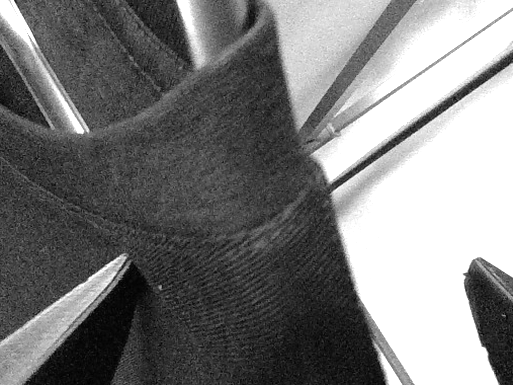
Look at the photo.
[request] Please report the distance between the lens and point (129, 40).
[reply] The estimated depth of point (129, 40) from the camera is 7.8 cm.
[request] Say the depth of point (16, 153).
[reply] From the viewpoint of this photo, point (16, 153) is 9.0 cm away.
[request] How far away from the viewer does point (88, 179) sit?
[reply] Looking through the camera, point (88, 179) is about 7.7 cm away.
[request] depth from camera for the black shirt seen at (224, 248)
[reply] The black shirt seen at (224, 248) has a depth from the camera of 6.6 cm.
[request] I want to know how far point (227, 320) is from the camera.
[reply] The z-distance from the camera to point (227, 320) is 7.2 cm.
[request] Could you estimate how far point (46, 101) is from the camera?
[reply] The estimated depth of point (46, 101) from the camera is 10.5 cm.
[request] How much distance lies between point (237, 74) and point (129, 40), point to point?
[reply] Point (129, 40) lies at a distance from point (237, 74) of about 2.9 cm.
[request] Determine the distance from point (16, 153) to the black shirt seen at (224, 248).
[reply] Measured in 3D, the distance from point (16, 153) to the black shirt seen at (224, 248) is 5.7 cm.
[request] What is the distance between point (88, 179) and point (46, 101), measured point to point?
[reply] distance from point (88, 179) to point (46, 101) is roughly 4.2 cm
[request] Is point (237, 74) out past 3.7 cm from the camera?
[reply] Yes.
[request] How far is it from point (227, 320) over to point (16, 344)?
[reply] Point (16, 344) lies at a distance from point (227, 320) of about 3.5 cm.
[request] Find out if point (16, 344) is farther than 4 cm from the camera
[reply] Yes.
